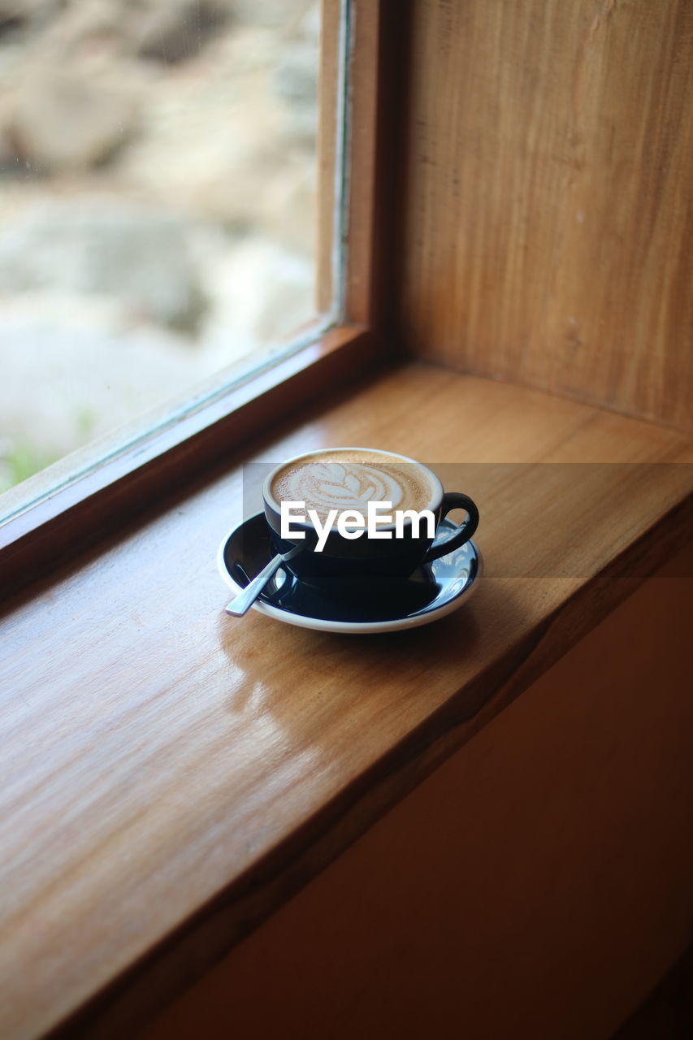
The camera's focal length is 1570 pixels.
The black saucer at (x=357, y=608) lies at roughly 91.4 centimetres from the camera.
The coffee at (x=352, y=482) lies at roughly 93.3 centimetres from the camera.
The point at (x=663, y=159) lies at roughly 104.9 centimetres from the camera.
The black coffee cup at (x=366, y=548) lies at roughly 88.8 centimetres from the camera.
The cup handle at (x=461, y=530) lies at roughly 92.7 centimetres from the camera.
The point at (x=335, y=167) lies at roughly 116.9 centimetres from the camera.
